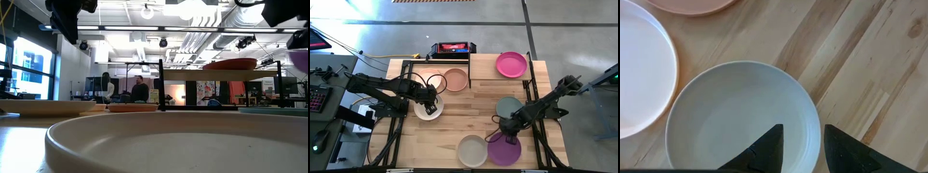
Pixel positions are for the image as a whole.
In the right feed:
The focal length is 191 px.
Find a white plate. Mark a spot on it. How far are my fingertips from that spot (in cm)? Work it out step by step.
Where the fingertips would meet: pixel (806, 133), depth ~ 11.0 cm
White plate: pixel (727, 115), depth ~ 27.3 cm
Ahead = object depth - fingertip depth = 27.3 - 11.0 = 16.3 cm
Right of the fingertips ~ -9.9 cm
Down from the fingertips ~ 0.3 cm
Total distance = sqrt(ahead**2 + right**2 + down**2) = sqrt(16.3**2 + (-9.9)**2 + 0.3**2) = 19.1 cm
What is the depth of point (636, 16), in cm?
25.9
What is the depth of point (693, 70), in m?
0.27
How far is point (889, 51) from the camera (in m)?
0.29
